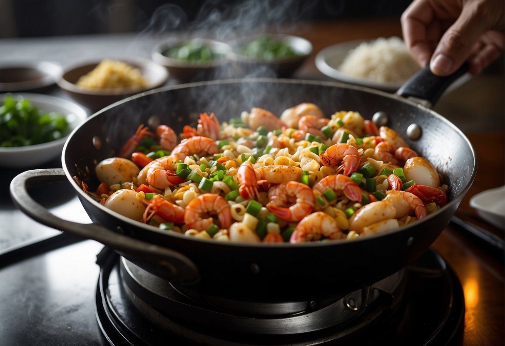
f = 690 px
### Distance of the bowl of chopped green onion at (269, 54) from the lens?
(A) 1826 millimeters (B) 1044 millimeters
B

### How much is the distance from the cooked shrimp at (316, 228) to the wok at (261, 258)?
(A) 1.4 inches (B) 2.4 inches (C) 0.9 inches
B

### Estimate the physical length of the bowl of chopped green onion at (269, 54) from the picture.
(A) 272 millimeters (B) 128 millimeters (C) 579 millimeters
B

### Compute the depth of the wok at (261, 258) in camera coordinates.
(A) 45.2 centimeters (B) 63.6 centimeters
A

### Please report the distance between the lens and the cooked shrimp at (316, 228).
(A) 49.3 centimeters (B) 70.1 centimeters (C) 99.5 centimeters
A

